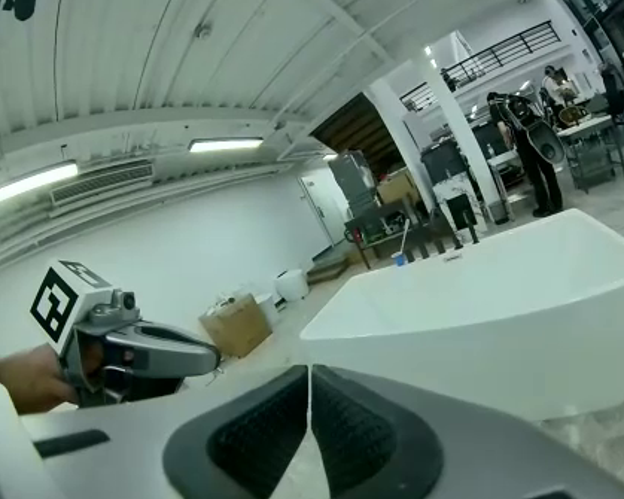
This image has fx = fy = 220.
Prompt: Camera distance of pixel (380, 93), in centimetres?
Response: 342 cm

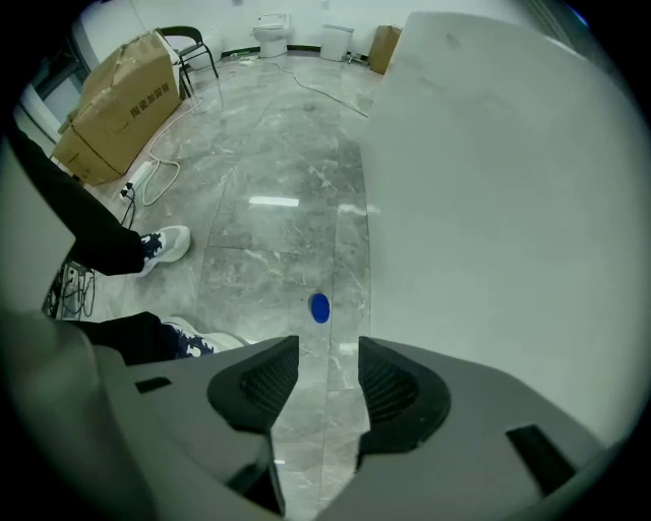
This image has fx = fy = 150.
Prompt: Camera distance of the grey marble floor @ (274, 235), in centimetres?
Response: 44 cm

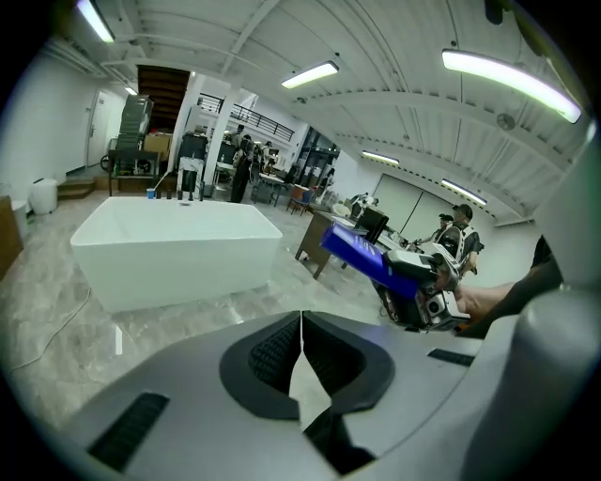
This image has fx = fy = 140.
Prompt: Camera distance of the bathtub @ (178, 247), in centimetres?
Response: 66 cm

